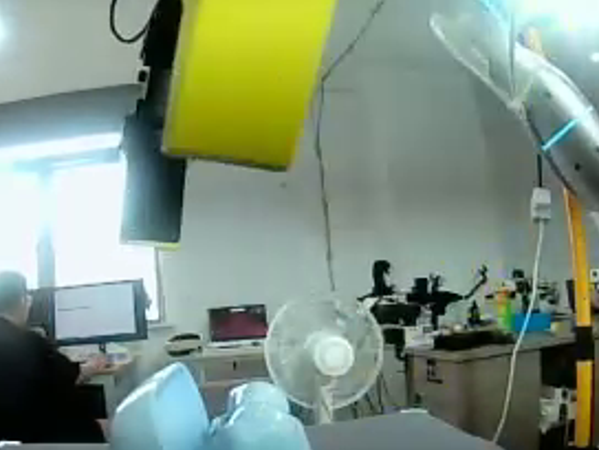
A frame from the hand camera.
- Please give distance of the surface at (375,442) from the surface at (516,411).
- approx. 1.31 m
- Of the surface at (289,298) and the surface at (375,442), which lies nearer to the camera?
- the surface at (375,442)
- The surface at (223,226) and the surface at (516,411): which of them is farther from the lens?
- the surface at (223,226)
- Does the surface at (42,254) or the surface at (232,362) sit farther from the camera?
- the surface at (42,254)
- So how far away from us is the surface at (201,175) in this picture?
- approx. 2.87 m
